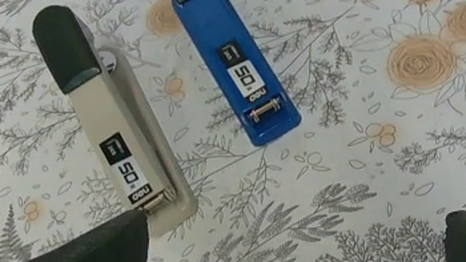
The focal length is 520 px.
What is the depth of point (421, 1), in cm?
32.6
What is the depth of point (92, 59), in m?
0.294
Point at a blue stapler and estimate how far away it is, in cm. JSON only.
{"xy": [223, 37], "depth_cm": 29.0}
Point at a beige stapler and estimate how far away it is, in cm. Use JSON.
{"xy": [116, 127], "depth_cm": 27.8}
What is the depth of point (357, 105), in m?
0.302
